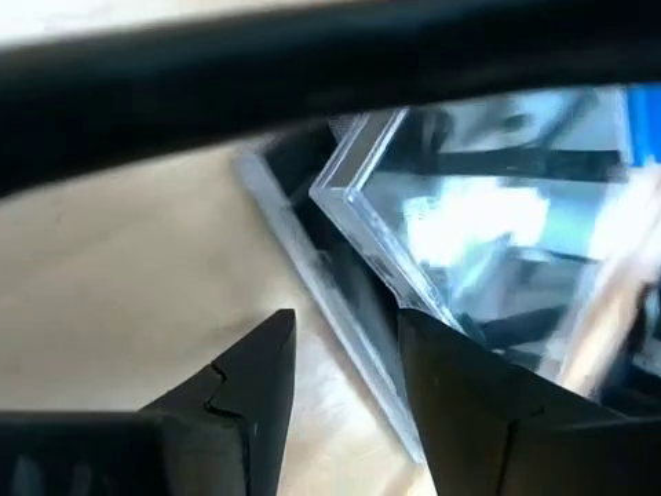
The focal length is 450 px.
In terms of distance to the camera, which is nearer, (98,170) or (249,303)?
(98,170)

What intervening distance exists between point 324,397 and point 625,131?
9.71 inches

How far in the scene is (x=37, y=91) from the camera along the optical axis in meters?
0.07

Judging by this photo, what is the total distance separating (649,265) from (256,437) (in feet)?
1.44

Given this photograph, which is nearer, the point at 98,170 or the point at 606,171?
the point at 98,170

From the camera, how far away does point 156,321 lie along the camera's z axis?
93 millimetres

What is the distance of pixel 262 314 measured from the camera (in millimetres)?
112

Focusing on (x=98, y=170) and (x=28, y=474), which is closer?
(x=28, y=474)

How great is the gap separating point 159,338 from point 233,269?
0.074 feet

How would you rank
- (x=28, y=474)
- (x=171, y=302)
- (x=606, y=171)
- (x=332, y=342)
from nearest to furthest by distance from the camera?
(x=28, y=474)
(x=171, y=302)
(x=332, y=342)
(x=606, y=171)

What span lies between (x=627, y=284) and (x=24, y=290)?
0.40 meters

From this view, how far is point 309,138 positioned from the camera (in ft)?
0.35

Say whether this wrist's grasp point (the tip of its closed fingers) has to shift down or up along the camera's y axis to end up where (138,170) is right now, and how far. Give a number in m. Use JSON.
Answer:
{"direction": "up", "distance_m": 0.035}

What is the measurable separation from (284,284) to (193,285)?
2.6 centimetres

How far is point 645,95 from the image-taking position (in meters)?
0.25

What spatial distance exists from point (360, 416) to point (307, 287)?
0.05 metres

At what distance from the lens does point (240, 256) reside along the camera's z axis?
0.10 meters

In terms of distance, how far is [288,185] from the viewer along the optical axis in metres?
0.11

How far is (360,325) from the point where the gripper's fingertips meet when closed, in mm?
27

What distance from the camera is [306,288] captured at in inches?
4.74

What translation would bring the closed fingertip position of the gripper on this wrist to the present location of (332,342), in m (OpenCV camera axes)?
(-0.005, 0.008, 0.022)

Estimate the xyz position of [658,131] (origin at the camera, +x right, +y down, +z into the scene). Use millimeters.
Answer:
(188, -67, 263)

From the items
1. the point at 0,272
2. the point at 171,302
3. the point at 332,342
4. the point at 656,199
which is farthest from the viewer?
the point at 656,199

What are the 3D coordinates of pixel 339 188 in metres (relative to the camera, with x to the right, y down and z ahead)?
(0.002, -0.015, 0.111)

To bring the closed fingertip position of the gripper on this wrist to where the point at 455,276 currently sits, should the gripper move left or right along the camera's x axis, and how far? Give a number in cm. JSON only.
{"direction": "right", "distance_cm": 3.9}

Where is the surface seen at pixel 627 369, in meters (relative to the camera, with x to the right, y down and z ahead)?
(0.259, 0.107, 0.397)

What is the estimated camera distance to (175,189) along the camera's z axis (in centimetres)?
9.1
